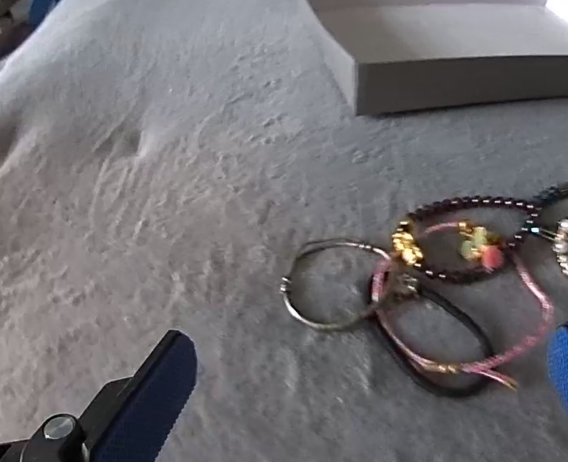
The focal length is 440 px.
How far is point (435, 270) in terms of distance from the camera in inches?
6.84

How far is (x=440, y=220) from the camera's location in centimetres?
19.9

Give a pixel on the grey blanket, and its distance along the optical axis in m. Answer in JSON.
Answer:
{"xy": [86, 238], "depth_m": 0.209}

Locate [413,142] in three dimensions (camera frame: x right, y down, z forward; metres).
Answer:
(0.072, -0.050, 0.237)

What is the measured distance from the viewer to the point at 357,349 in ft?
0.522

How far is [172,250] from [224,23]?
26.0cm

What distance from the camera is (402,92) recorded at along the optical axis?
241mm

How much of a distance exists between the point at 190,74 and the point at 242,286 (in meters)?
0.194

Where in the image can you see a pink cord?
(523, 309)

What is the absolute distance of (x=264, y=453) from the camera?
13.5cm

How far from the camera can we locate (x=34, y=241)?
8.20 inches

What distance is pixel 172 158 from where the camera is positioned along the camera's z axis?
0.247m

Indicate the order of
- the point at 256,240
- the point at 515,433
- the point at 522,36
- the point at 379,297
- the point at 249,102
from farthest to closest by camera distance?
the point at 522,36, the point at 249,102, the point at 256,240, the point at 379,297, the point at 515,433

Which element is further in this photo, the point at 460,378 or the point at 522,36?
the point at 522,36

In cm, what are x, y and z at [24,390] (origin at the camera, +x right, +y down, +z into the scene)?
(-11.3, 6.6, 15.5)

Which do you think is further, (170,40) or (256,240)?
(170,40)

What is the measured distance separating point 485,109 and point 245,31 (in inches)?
8.44

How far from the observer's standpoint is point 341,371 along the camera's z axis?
15.3 cm

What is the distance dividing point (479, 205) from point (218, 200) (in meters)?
0.130
